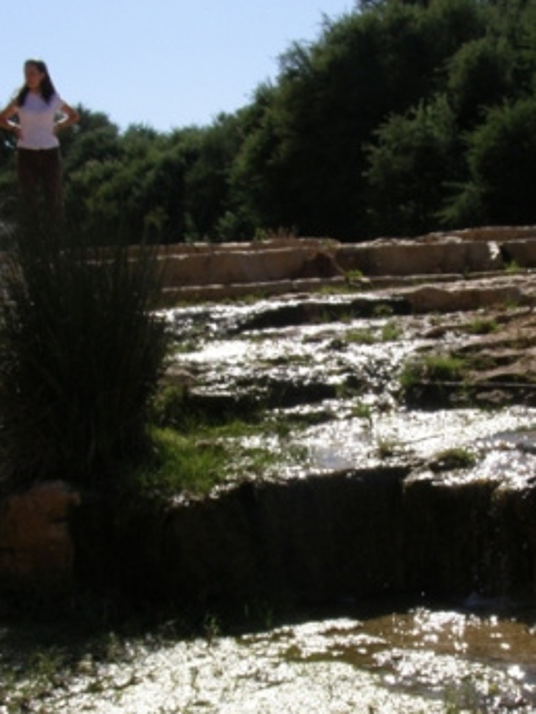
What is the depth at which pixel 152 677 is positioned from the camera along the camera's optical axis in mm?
5305

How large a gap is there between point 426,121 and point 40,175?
59.1 feet

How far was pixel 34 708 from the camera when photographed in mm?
5064

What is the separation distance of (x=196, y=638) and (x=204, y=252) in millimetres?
7189

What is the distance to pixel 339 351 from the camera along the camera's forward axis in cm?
841

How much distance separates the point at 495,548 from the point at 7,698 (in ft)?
6.54

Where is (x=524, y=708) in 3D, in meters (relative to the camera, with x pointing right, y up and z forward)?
(0.78, -1.07, 4.56)

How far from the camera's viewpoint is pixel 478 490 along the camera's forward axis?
20.0 feet

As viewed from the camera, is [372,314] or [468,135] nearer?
[372,314]

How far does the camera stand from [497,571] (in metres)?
5.97

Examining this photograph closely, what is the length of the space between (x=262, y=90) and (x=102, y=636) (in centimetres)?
2934

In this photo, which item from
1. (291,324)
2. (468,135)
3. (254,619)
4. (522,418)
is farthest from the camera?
(468,135)

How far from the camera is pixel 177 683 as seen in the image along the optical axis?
519 centimetres

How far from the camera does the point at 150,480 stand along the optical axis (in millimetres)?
6557

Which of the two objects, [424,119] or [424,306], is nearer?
[424,306]

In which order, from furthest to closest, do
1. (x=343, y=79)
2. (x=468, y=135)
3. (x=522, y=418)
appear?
(x=343, y=79)
(x=468, y=135)
(x=522, y=418)

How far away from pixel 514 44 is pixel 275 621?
2445cm

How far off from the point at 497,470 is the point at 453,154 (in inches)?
825

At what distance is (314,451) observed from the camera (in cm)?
684

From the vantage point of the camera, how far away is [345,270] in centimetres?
1234

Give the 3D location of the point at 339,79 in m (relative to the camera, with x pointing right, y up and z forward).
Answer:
(1.43, 5.49, 30.86)

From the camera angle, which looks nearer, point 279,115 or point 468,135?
point 468,135

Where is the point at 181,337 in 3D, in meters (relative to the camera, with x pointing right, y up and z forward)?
(-0.50, 0.11, 8.90)
